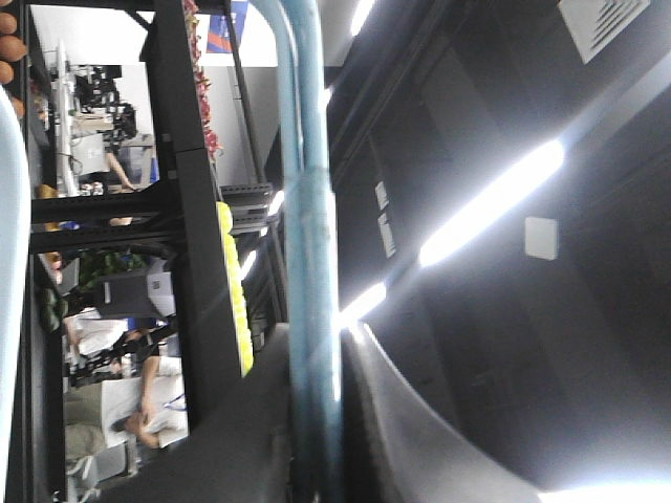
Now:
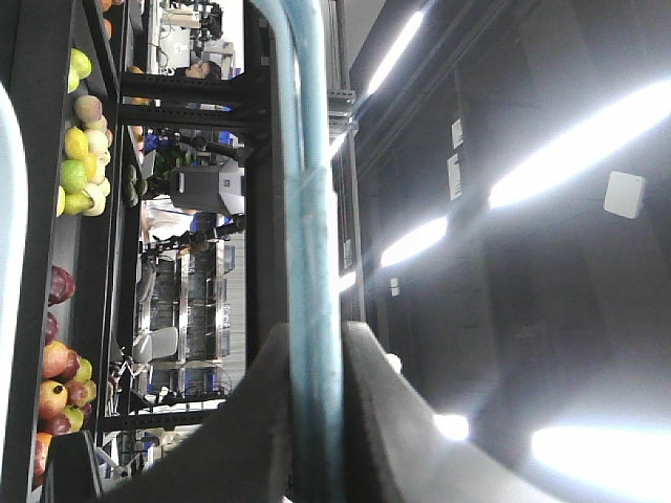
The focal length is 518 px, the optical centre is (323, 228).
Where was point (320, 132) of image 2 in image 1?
moved
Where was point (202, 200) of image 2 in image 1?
[131, 307]
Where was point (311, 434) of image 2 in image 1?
on the gripper
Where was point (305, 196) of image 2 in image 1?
moved
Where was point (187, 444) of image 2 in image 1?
on the gripper
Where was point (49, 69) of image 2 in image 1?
out of view
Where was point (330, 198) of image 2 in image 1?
moved
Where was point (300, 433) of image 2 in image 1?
on the gripper
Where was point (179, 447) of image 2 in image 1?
on the gripper
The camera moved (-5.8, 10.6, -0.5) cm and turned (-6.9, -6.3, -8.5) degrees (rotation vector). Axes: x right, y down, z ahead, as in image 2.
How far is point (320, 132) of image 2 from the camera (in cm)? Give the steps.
In image 1: it moved, so can't triangulate
Depth ≈ 11.4 cm
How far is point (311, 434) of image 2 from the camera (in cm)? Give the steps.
In image 1: it moves with the camera, so can't triangulate
Depth ≈ 9.0 cm
